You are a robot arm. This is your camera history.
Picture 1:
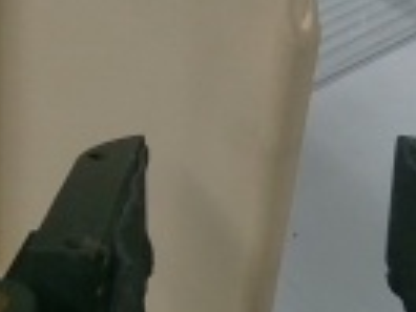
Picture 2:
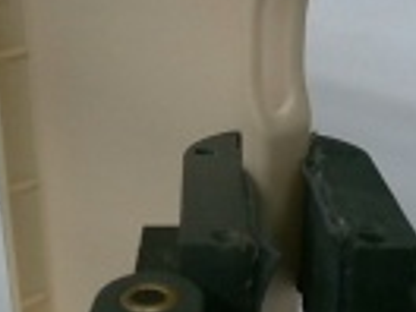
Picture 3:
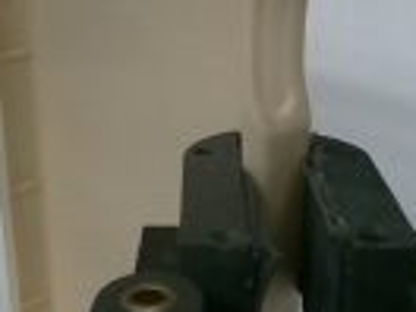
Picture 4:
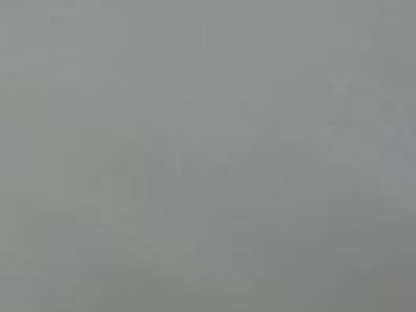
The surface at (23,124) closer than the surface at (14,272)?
Nope.
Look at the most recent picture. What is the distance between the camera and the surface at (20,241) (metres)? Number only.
0.183
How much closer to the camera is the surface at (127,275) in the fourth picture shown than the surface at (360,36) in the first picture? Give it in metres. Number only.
0.161
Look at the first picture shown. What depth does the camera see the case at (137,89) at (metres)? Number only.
0.136
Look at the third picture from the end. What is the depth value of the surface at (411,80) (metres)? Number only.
0.277
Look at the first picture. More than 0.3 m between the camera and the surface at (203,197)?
Nope.
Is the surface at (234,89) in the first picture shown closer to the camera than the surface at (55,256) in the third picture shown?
Yep.
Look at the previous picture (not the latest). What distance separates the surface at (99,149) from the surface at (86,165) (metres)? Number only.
0.008
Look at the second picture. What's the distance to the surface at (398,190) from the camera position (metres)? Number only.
0.240
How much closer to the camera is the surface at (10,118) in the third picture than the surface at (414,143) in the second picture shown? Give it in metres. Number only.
0.061
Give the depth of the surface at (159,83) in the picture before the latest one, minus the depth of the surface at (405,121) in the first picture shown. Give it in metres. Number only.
-0.133
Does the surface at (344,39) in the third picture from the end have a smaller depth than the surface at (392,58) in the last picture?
Nope.
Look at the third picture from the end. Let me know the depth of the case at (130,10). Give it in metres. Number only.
0.154
